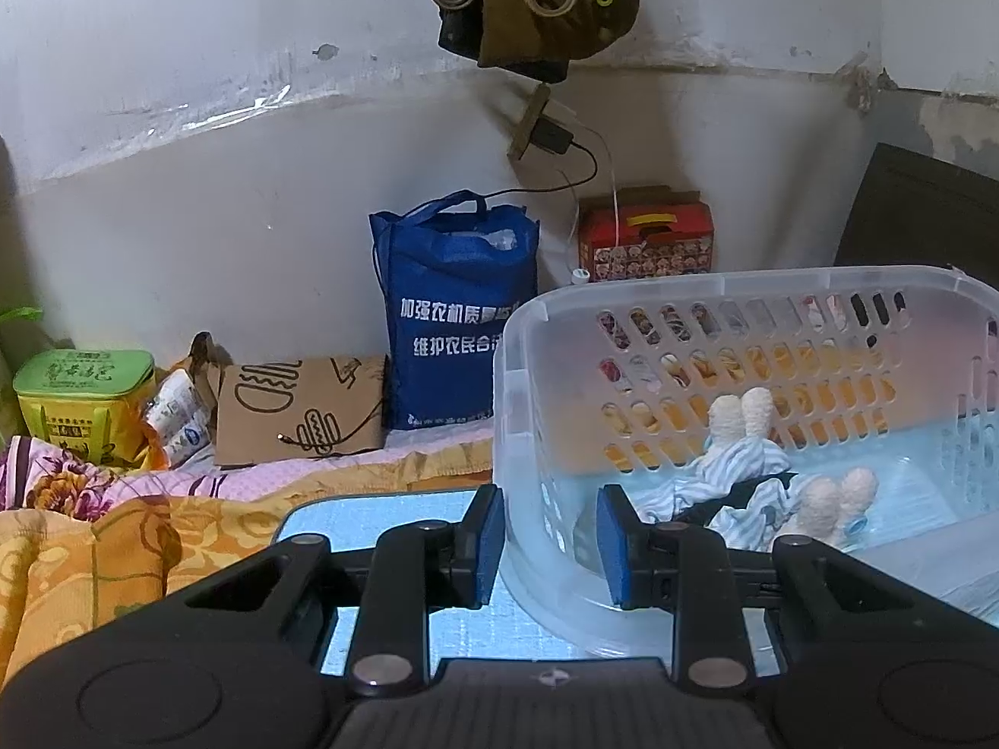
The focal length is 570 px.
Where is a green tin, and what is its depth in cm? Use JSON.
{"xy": [85, 388], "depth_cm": 70.9}
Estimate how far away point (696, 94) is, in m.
0.97
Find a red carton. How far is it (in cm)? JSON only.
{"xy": [646, 240], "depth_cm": 103.3}
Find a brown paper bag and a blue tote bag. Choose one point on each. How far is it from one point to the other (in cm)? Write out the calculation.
Brown paper bag: pixel (297, 405), depth ≈ 92.5 cm
Blue tote bag: pixel (450, 312), depth ≈ 86.7 cm
Difference across the image ≈ 32.6 cm
Depth difference = 92.5 − 86.7 = 5.8 cm
Distance = √(difference across the image² + depth difference²) = √(32.6² + 5.8²) = 33.1 cm
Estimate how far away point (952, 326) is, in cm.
27.0
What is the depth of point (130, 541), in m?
0.56
